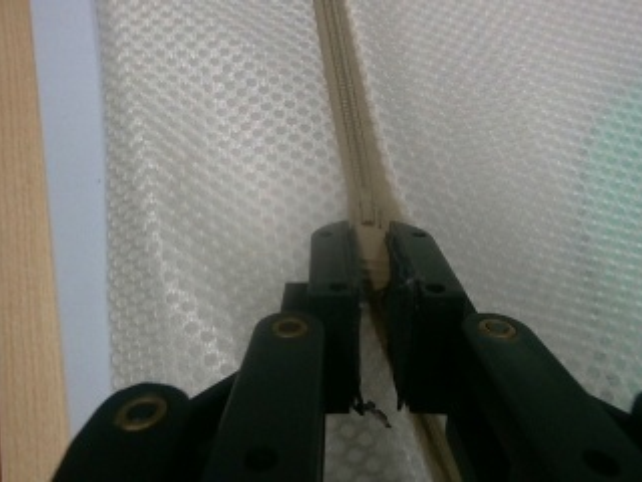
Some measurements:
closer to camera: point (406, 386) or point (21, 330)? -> Point (406, 386)
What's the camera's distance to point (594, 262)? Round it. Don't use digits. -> Five inches
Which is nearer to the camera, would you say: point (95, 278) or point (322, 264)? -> Point (322, 264)
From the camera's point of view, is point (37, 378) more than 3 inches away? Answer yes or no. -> Yes
